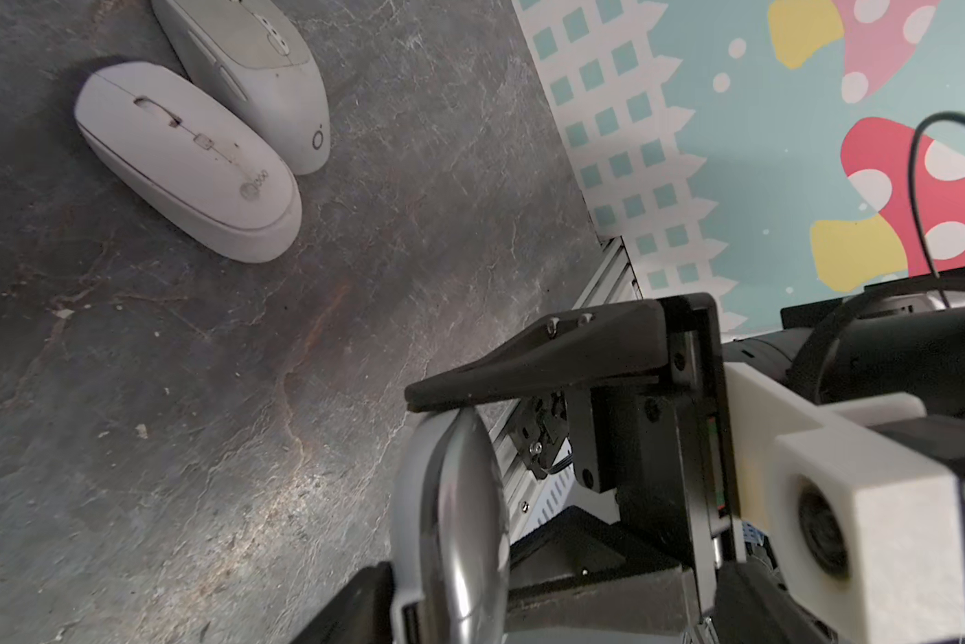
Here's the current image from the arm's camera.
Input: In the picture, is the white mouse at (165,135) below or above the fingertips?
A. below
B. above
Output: B
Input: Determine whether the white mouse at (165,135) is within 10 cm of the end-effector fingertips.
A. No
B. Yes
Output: A
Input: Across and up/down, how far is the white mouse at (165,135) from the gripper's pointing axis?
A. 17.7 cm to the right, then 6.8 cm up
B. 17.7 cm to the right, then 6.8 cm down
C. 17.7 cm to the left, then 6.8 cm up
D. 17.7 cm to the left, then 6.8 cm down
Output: C
